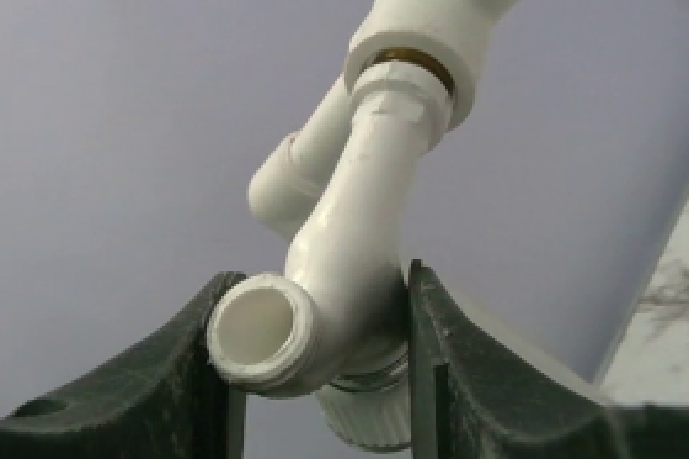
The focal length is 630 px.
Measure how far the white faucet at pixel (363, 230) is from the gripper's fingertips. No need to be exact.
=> roughly 2 cm
